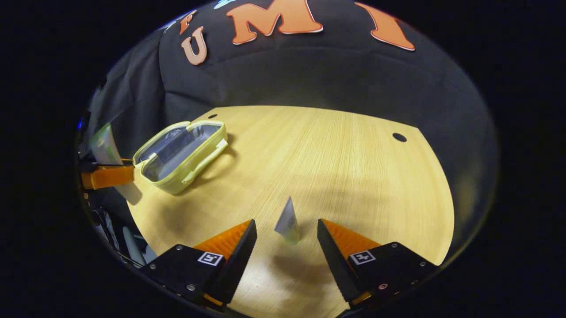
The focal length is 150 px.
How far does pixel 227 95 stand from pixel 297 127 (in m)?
0.49

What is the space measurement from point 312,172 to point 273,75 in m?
0.47

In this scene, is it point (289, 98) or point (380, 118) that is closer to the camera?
point (380, 118)

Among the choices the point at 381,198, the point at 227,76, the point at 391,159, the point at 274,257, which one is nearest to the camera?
the point at 274,257

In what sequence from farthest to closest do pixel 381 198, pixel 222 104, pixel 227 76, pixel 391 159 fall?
pixel 222 104 > pixel 227 76 > pixel 391 159 > pixel 381 198

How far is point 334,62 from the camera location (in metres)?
0.34

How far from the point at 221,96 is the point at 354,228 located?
85.8cm

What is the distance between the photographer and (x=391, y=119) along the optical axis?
42.0 centimetres

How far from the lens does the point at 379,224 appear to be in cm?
18.7

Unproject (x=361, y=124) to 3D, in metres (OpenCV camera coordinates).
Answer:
(0.268, -0.149, 0.424)

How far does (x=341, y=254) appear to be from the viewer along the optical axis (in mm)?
77

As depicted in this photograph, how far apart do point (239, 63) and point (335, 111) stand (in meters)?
0.47

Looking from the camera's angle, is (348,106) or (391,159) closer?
(391,159)

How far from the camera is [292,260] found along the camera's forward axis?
6.58 inches

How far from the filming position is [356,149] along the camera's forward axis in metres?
0.34

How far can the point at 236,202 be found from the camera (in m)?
0.26

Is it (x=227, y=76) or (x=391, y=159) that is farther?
(x=227, y=76)

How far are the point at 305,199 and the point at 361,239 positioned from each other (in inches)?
6.36

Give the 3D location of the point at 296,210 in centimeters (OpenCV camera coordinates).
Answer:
(2.3, 9.4, 23.7)

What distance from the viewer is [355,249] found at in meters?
0.08

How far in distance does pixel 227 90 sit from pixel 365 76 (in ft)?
2.10

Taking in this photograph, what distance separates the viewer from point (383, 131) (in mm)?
385

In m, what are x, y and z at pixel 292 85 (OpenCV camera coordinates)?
(0.033, -0.348, 0.491)
